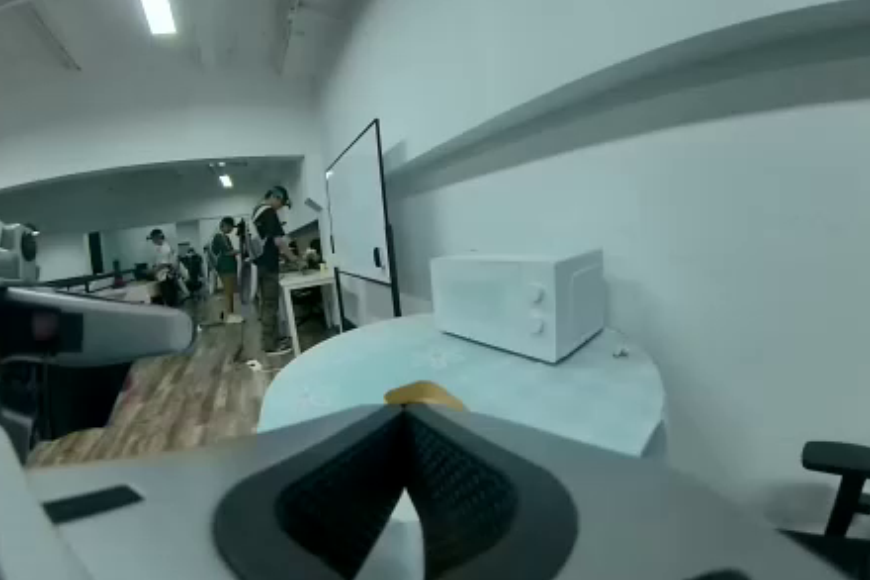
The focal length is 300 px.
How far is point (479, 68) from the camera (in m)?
0.995
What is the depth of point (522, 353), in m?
0.726
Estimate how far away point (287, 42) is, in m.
2.467
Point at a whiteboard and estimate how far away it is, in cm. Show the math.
Location: (356, 175)
Opposite edges: (350, 145), (362, 277)
Apparent size = √((362 − 350)² + (277 − 145)²) = 133 px
True size ≈ 87.9 cm
Depth = focal length × true size ÷ apparent size = 300 × 87.9 ÷ 133 = 198.3 cm
